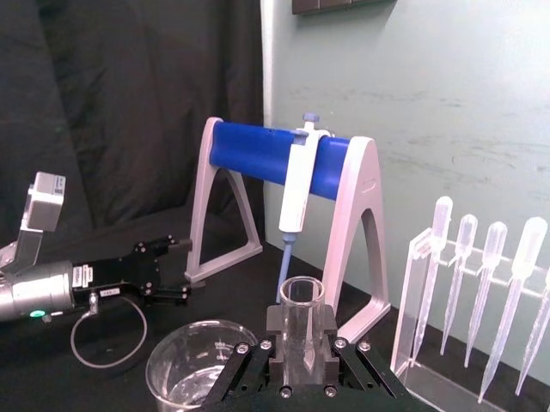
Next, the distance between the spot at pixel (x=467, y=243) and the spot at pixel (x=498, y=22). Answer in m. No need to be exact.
0.48 m
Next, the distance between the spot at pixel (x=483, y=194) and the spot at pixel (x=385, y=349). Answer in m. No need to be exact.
0.39 m
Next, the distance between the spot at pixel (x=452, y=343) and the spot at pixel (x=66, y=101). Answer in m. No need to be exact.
0.81 m
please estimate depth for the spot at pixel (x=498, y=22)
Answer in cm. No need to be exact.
57 cm
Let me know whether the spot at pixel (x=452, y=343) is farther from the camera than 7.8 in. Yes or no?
Yes
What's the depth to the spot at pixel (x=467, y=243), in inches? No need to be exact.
12 in
